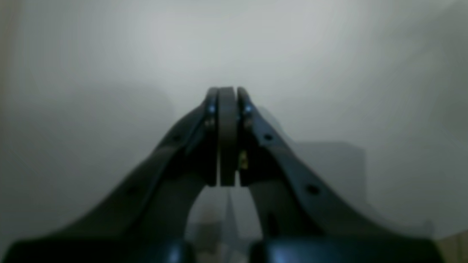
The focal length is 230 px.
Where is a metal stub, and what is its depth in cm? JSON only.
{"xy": [227, 106], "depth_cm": 10.2}
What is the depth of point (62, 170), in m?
0.166
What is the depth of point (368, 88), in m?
0.149
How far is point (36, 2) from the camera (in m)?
0.154
